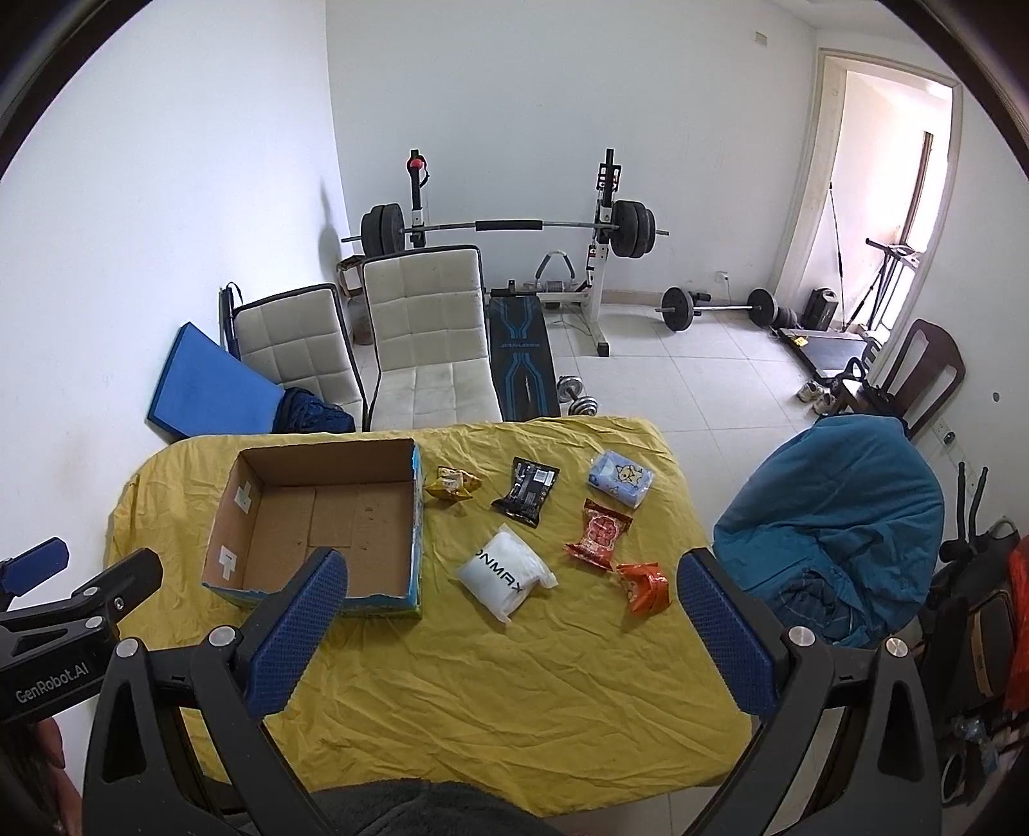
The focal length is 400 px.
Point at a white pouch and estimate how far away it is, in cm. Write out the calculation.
Position in the image: (505, 573)
Edge pixels: (480, 549), (526, 597)
Span in the image = sqrt((526 - 480)^2 + (597 - 549)^2) = 66 px
Actual span: about 9.5 cm
Distance = focal length * actual span / span in the image = 400 * 9.5 / 66 = 57.6 cm
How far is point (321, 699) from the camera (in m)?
0.420
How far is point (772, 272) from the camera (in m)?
2.341
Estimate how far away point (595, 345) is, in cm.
221.2
